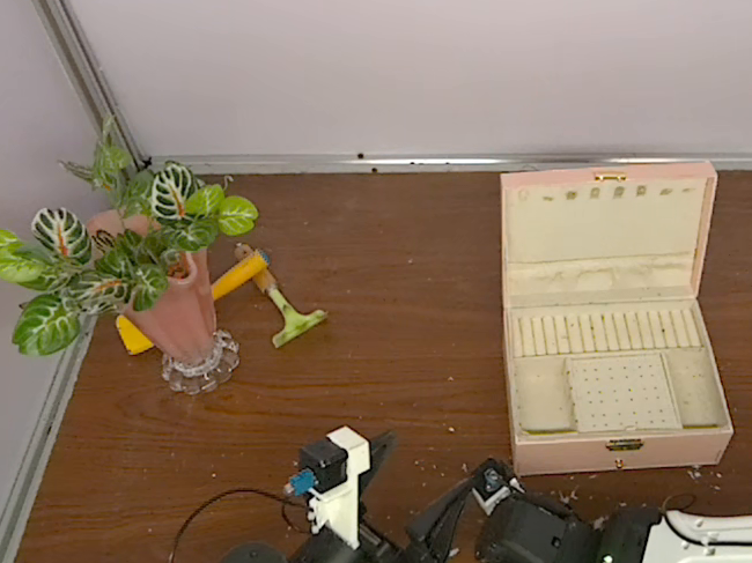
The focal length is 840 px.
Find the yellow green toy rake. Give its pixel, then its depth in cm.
(295, 323), 105.3 cm
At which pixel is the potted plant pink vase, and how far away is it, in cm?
(142, 256), 87.4 cm
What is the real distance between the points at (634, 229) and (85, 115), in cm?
76.9
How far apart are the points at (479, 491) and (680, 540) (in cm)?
25.2
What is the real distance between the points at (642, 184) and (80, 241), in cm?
56.8
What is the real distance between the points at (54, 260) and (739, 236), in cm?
84.4
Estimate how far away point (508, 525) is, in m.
0.659
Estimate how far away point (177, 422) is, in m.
0.988
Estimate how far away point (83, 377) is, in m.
1.024
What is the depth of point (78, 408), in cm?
100.3
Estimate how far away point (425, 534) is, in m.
0.671
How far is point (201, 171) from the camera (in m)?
1.278
